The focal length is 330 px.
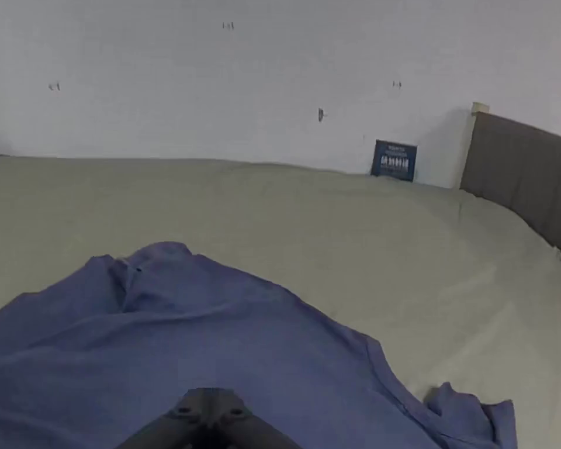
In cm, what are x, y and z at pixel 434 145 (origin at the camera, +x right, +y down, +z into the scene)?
(60.0, -30.2, 119.3)

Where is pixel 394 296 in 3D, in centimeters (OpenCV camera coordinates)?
(16.9, 10.2, 46.7)

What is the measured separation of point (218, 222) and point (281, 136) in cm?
61.5

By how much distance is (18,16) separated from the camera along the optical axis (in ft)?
2.677

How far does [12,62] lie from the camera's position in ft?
2.899

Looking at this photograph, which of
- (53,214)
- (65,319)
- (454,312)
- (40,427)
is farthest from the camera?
(53,214)

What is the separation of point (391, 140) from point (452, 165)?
0.952 ft

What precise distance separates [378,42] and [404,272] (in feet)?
2.872

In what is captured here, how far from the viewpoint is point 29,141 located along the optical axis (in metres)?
1.018

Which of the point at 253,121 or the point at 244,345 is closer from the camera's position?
the point at 244,345

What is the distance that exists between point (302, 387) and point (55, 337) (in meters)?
0.268

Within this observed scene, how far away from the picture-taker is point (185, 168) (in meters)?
0.920

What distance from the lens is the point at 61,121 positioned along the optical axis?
1.010 metres

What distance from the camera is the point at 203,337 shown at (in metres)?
0.336

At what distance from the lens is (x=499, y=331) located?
0.417m

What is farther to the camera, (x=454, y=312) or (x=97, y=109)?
(x=97, y=109)

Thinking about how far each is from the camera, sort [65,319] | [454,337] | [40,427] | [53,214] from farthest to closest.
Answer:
[53,214], [454,337], [65,319], [40,427]

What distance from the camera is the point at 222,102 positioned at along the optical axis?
1.066 meters

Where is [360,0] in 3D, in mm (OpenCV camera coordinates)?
(307, -760, 969)

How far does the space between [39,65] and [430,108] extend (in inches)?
57.12

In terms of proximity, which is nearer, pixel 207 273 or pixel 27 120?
pixel 207 273

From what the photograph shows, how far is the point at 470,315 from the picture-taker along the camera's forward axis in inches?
17.46

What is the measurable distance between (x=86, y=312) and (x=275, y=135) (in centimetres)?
92.0
